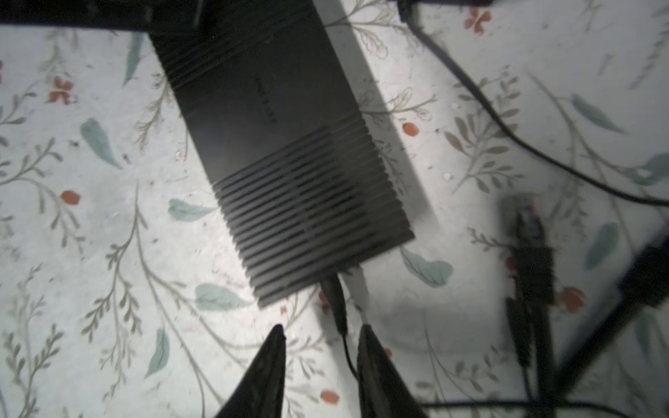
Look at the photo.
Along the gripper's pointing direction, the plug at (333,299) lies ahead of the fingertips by 1.0 cm.
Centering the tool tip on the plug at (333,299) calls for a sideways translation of 0.6 cm right.
